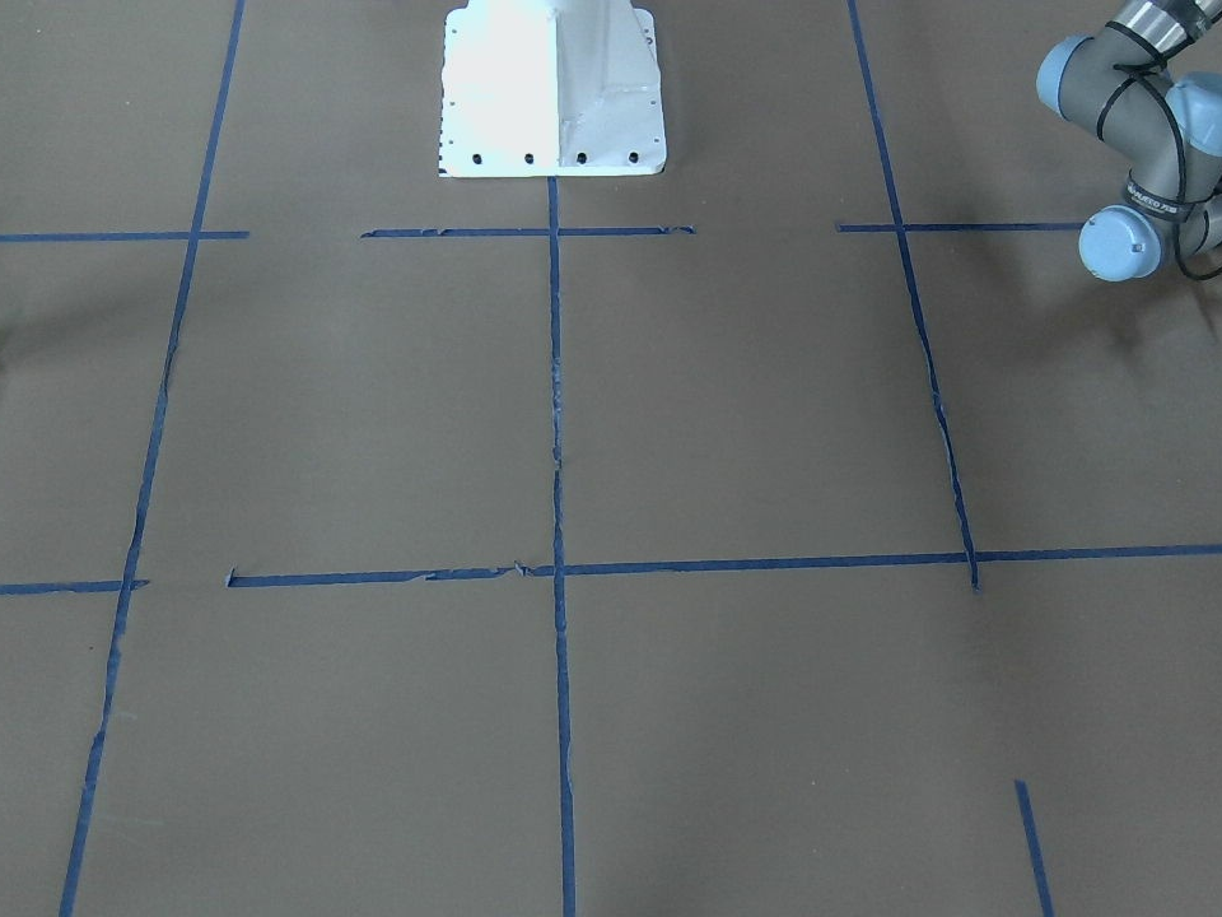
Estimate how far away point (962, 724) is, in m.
0.793
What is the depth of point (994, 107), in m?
1.111
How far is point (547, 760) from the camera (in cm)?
76.6
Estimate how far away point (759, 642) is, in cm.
81.5
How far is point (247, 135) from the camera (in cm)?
102.9
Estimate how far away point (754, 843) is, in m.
0.747
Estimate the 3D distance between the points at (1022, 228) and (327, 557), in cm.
85.0
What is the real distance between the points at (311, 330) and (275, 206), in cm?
17.4
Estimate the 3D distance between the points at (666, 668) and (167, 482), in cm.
51.1
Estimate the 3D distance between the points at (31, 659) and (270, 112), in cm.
66.0
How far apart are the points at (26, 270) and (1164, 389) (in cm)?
123.1
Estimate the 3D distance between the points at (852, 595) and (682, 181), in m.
0.515
